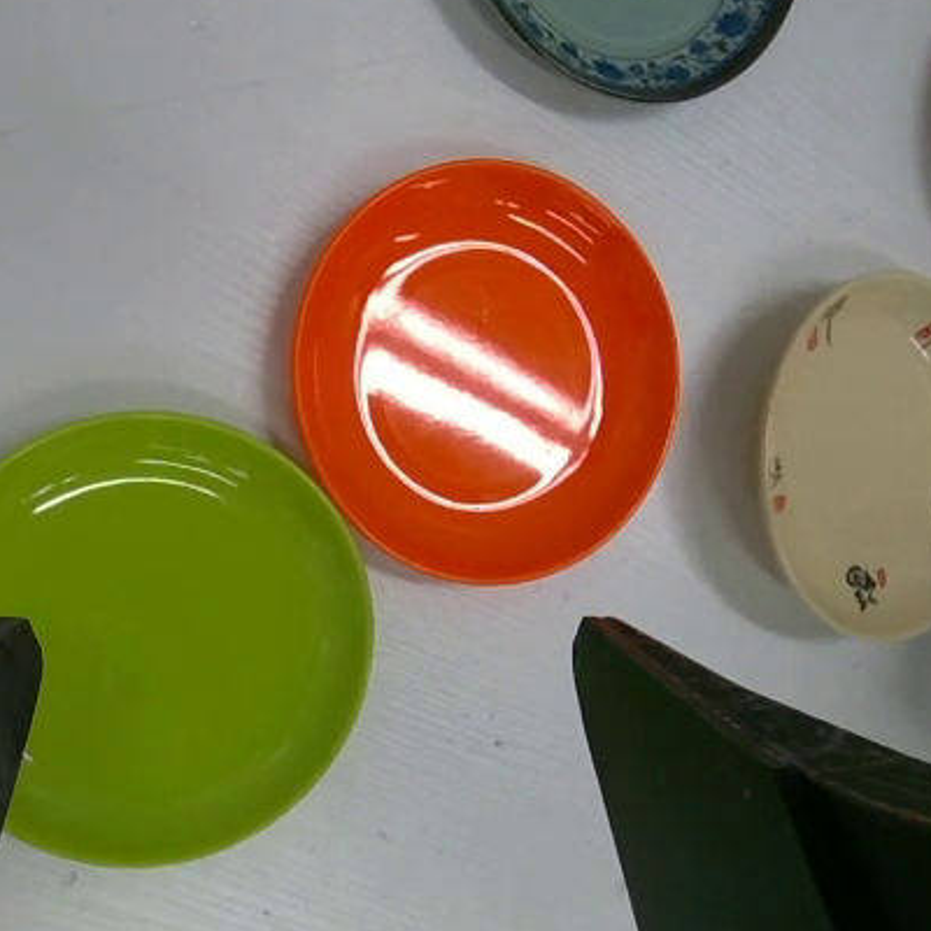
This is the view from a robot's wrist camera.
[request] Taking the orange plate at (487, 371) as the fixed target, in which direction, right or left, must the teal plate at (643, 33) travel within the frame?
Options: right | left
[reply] left
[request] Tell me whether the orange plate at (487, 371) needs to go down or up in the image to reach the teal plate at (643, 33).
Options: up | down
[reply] up
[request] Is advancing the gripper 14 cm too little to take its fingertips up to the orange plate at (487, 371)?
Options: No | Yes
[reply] Yes
